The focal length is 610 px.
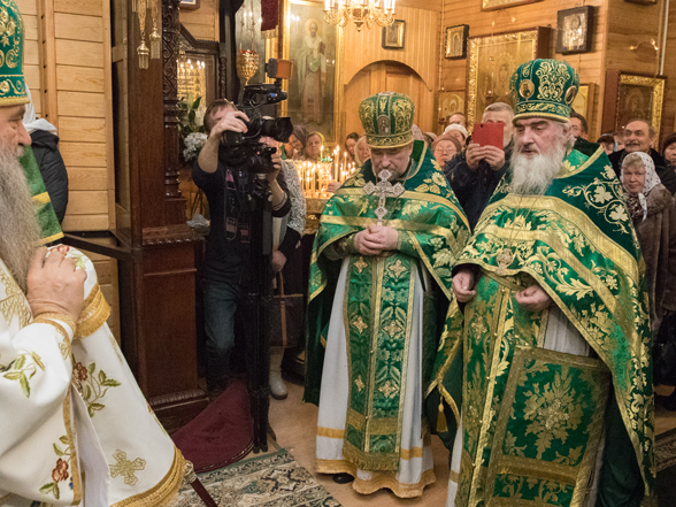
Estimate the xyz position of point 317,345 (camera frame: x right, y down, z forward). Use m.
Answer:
(-0.12, 0.50, 3.39)

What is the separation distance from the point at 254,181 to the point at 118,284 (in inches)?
50.9

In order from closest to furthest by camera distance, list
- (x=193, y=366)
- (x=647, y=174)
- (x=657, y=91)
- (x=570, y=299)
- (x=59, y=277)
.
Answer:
(x=59, y=277)
(x=570, y=299)
(x=193, y=366)
(x=647, y=174)
(x=657, y=91)

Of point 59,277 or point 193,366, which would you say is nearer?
point 59,277

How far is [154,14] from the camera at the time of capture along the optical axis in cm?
294

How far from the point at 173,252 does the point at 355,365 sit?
123 centimetres

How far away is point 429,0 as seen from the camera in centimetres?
1180

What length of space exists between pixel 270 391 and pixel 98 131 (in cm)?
208

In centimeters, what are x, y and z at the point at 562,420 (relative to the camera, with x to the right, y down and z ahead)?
(82, 61, 242)

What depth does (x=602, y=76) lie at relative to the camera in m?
9.84

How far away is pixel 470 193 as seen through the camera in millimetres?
4119

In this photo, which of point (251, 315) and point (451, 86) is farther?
point (451, 86)

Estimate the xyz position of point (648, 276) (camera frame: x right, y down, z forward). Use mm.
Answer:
(2004, 136, 4250)

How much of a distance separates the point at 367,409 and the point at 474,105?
9.54 metres

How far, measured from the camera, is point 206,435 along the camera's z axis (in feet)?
11.4

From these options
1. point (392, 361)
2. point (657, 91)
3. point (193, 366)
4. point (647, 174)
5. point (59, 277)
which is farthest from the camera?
point (657, 91)

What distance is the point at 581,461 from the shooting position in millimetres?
2464

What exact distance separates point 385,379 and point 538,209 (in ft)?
3.77

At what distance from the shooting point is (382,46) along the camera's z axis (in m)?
11.3

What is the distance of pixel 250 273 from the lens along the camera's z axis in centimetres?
341

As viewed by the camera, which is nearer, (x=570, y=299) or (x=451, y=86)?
(x=570, y=299)

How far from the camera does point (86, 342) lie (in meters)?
1.29

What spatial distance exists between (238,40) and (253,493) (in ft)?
23.4
